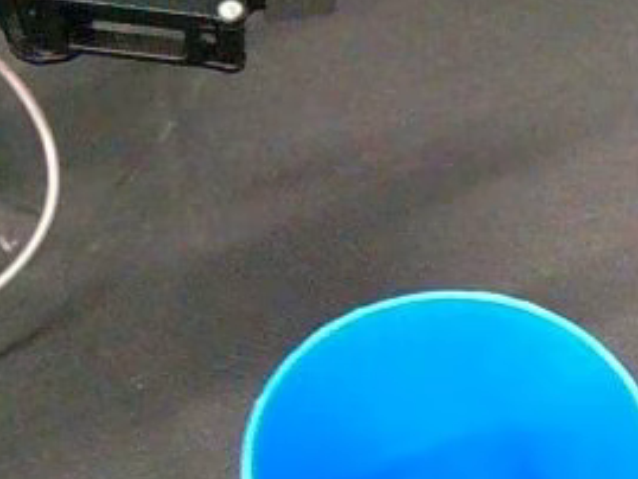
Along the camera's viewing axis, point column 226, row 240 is 30.0 cm out.
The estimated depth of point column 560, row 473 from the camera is 17.4 cm.
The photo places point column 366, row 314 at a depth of 17.0 cm.
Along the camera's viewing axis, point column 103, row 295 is 28.8 cm out.
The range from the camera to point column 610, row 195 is 29.9 cm.
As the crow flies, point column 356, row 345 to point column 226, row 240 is 13.4 cm.
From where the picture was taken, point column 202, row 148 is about 33.6 cm away.
